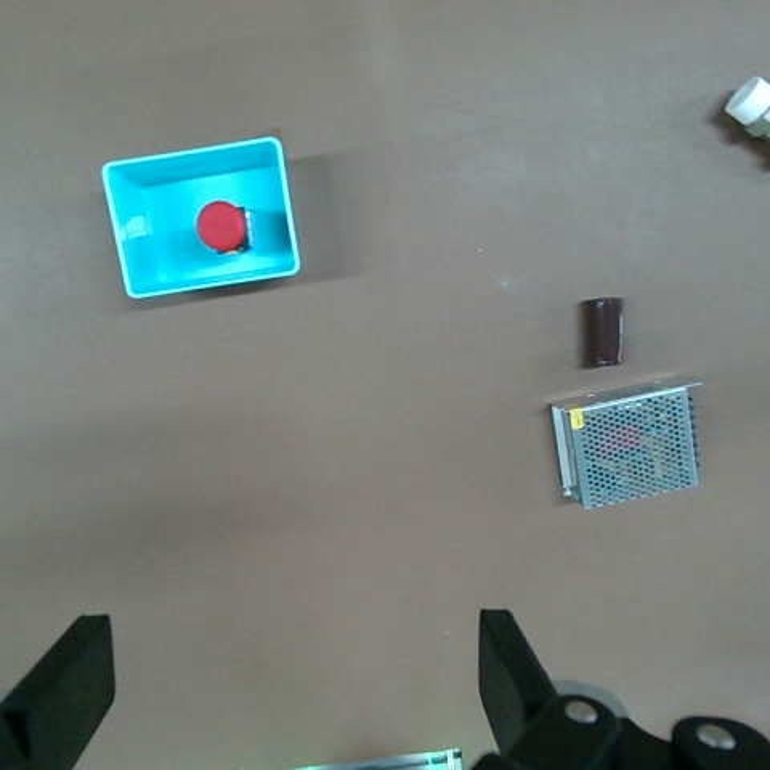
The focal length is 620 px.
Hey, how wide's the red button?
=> 3.8 centimetres
